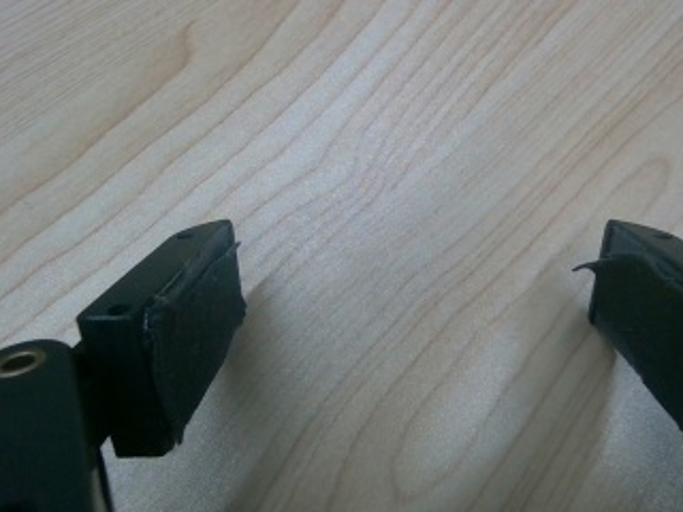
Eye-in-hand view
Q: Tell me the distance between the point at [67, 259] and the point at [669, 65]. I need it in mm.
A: It's about 169 mm.
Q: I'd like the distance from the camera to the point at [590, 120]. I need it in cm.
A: Looks like 12 cm.
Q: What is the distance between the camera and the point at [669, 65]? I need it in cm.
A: 13 cm, roughly.
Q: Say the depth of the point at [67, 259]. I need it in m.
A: The point at [67, 259] sits about 0.11 m away.
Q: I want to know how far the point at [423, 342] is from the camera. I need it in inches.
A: 4 in or so.
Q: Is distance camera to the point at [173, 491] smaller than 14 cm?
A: yes
